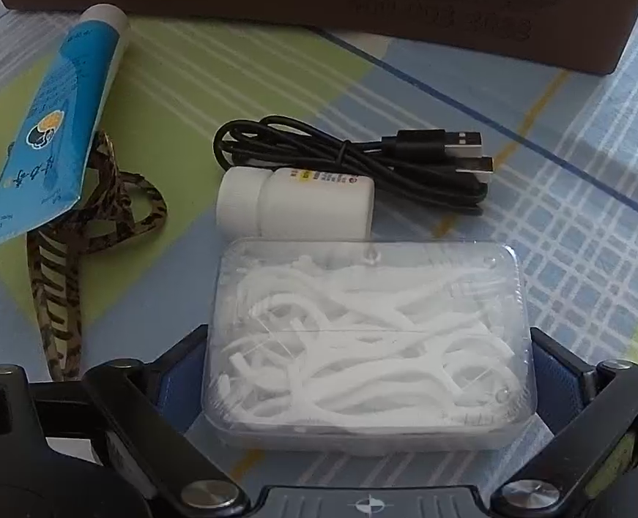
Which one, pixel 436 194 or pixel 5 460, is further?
pixel 436 194

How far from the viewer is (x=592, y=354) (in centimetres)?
15.9

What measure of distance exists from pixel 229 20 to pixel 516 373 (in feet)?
0.70

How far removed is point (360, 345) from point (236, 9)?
0.19 meters

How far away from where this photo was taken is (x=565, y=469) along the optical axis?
6.3 cm

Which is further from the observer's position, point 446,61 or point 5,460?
point 446,61

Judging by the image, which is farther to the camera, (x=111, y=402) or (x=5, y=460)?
(x=111, y=402)

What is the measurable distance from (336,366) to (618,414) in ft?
0.20

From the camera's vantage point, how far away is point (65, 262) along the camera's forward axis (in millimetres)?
183

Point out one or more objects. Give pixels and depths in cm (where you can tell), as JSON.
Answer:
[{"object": "leopard-print band", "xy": [72, 254]}, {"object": "coiled black cable", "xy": [357, 154]}, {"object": "white bottle", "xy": [298, 201], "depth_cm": 16.7}]

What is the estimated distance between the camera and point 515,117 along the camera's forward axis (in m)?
0.20

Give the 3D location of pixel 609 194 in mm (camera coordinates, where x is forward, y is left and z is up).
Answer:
(185, -109, 23)

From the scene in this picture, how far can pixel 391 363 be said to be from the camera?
11.9 centimetres

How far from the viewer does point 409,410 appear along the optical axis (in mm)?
114

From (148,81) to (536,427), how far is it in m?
0.21

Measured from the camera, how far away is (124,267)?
0.621ft

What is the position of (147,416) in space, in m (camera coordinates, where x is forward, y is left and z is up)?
(0.080, 0.027, -0.025)

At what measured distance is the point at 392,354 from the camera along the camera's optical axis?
120 mm
